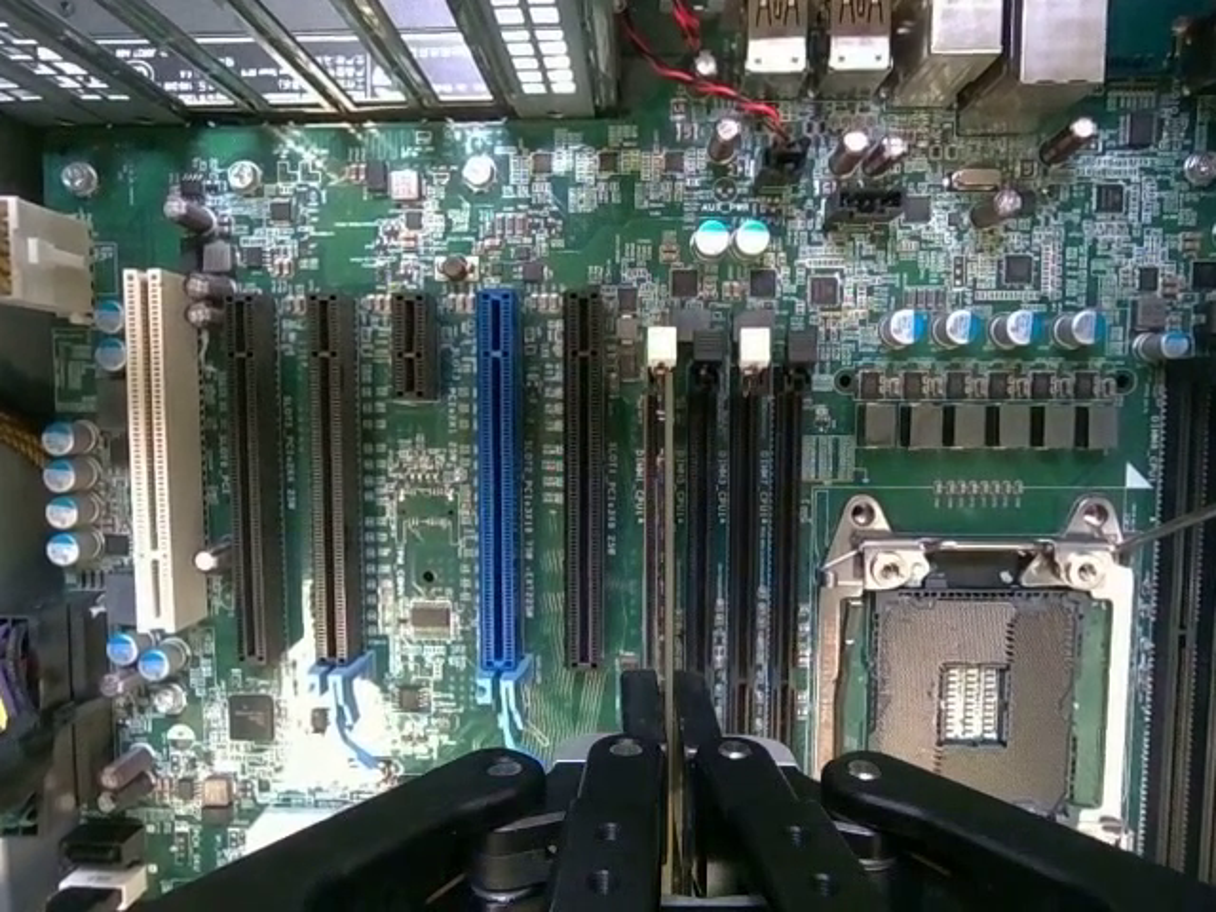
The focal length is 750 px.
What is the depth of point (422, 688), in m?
0.190
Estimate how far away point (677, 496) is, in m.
0.183
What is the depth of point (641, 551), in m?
0.185
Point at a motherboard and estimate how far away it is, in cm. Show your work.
Pixel: (462, 422)
Opposite edges: (54, 504), (1170, 456)
Size in the image = √((1170 - 54)² + (504 - 456)²) = 1117 px
True size ≈ 27.2 cm
Depth = focal length · true size / size in the image = 750 · 27.2 / 1117 = 18.3 cm
